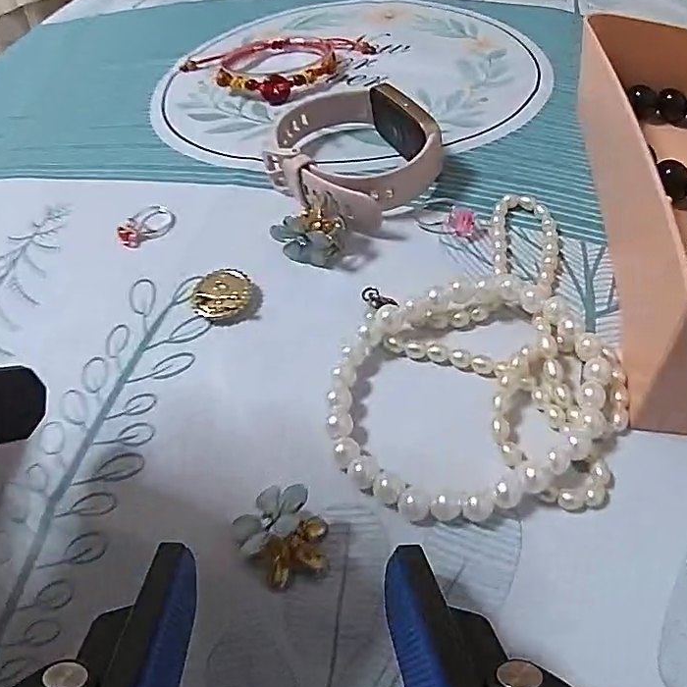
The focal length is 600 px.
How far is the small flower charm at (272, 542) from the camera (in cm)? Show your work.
True size: about 2.0 cm
Edges: (248, 556), (317, 517)
Size in the image = sqrt((317 - 248)^2 + (556 - 517)^2) = 79 px
Depth = focal length * true size / size in the image = 600 * 2.0 / 79 = 15.2 cm
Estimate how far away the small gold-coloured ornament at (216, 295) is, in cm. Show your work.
True size: about 2.1 cm
Edges: (192, 295), (255, 295)
Size in the image = 255 - 192 = 63 px
Depth = focal length * true size / size in the image = 600 * 2.1 / 63 = 20.0 cm
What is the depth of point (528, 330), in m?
0.16
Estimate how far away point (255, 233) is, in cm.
20.6
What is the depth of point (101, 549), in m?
0.15
